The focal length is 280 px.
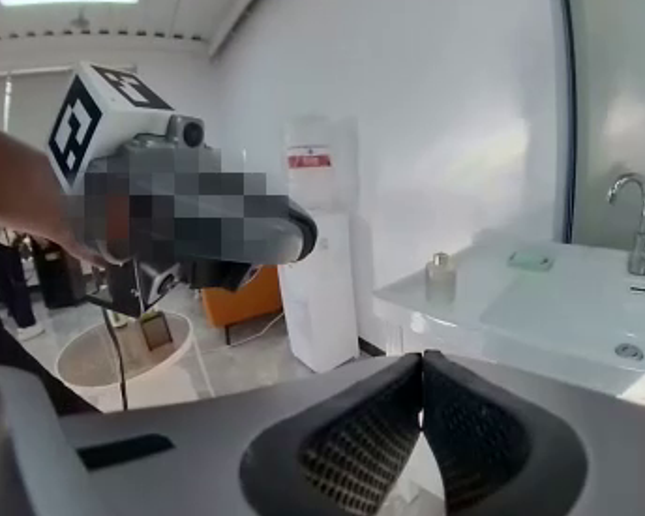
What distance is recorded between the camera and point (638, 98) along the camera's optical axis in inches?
14.83

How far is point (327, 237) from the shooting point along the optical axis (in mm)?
1357

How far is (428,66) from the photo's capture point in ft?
2.711

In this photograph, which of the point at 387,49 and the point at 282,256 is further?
the point at 387,49

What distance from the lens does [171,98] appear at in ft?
11.047

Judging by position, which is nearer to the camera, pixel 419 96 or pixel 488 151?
pixel 488 151

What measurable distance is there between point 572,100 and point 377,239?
3.149 feet

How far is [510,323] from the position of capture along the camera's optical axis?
461 mm

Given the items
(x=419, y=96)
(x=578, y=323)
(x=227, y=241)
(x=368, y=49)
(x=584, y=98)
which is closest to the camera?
(x=227, y=241)

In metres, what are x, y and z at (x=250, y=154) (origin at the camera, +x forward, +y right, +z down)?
(2.513, -0.670, -0.879)

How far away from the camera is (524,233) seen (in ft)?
2.270

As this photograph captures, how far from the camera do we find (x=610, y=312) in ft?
1.288

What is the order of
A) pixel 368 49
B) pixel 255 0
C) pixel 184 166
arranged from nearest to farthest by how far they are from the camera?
pixel 184 166 → pixel 368 49 → pixel 255 0

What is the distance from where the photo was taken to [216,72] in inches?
132.57

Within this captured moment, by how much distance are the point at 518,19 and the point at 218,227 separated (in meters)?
0.954

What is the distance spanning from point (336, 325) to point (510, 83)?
132.0 cm

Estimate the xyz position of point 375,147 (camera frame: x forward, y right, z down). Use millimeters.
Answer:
(1154, 211, -474)

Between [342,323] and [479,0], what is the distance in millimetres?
1528

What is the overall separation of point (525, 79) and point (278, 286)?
1801 millimetres

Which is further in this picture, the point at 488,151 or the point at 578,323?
the point at 488,151

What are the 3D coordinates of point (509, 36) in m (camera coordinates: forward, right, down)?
(0.551, 0.503, -0.656)

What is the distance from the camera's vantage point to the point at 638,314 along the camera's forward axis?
35.0 cm

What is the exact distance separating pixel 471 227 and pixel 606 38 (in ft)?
2.546
